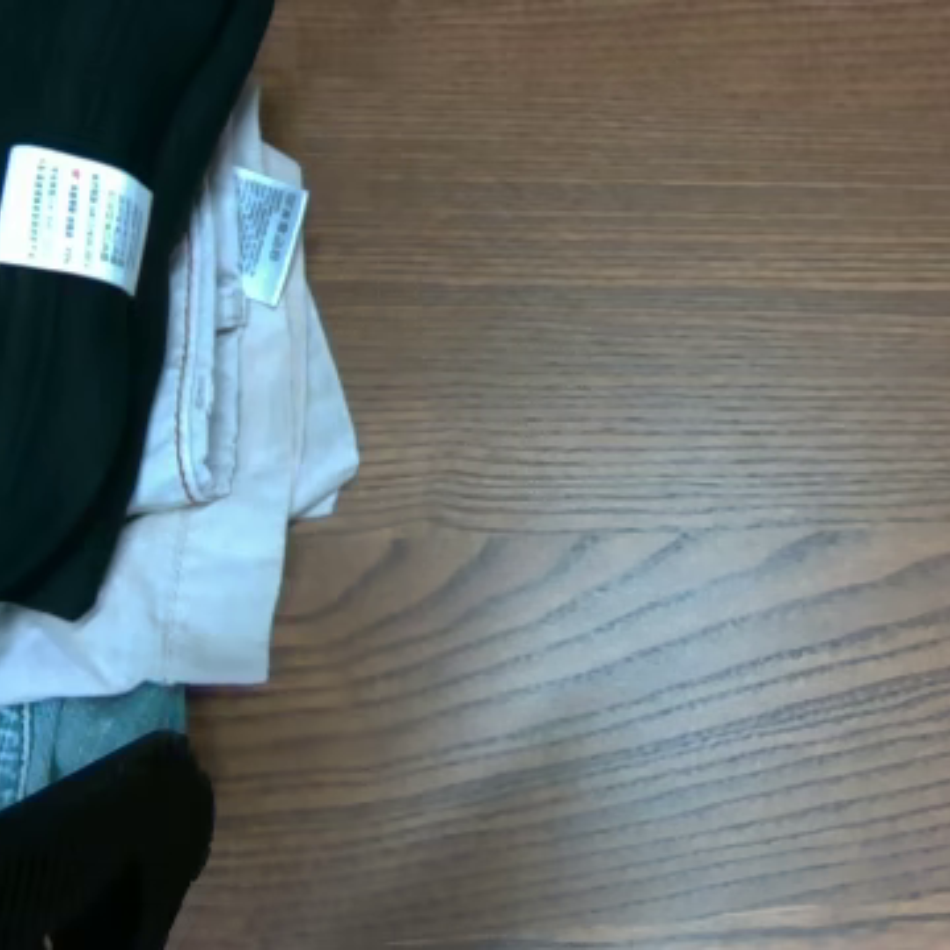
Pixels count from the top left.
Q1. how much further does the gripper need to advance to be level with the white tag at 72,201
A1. It's 0.12 meters.

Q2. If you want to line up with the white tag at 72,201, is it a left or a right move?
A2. Left for the white tag at 72,201.

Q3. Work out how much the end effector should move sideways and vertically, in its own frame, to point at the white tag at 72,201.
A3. Move the gripper 0.11 meters left and 0.04 meters up.

